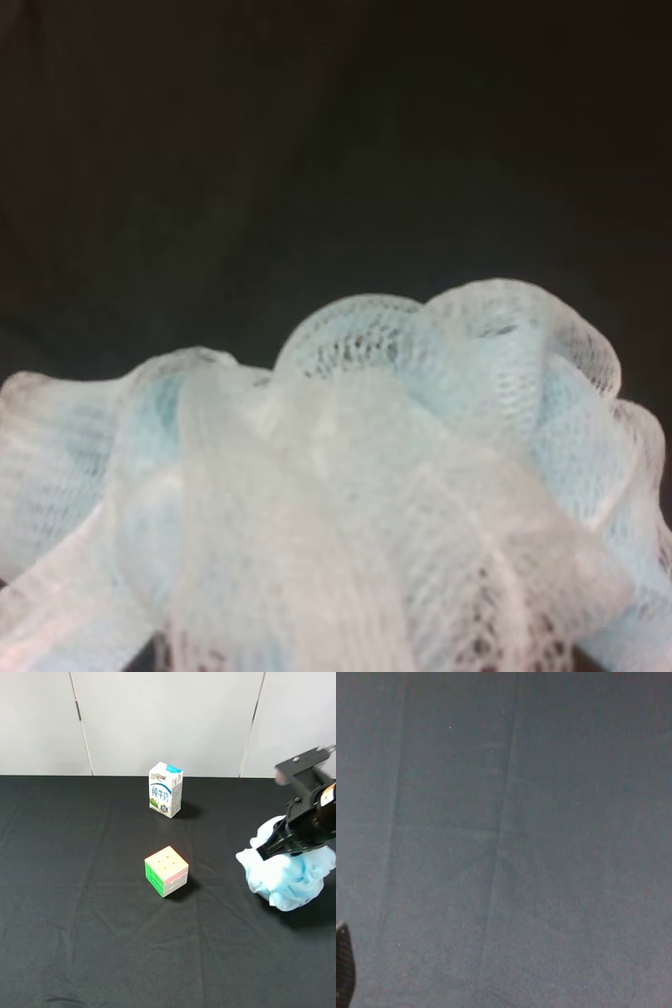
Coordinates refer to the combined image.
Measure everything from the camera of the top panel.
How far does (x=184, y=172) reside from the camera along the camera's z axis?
232 mm

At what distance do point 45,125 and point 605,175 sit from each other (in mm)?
156

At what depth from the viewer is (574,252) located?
242mm

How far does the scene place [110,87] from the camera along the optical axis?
0.23 meters

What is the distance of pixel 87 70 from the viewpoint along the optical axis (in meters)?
0.23

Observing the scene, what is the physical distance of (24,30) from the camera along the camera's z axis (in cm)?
23.2

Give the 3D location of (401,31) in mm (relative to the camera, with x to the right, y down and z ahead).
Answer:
(18, -86, 244)

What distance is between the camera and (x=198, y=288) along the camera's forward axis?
228 millimetres

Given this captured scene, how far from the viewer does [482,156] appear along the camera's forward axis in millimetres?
243

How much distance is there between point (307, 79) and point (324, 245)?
0.05m

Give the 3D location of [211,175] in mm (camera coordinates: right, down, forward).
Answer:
(-34, -44, 233)

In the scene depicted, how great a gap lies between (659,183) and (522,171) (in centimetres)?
3.9

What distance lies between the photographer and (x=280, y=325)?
229 mm

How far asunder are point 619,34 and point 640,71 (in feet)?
0.04
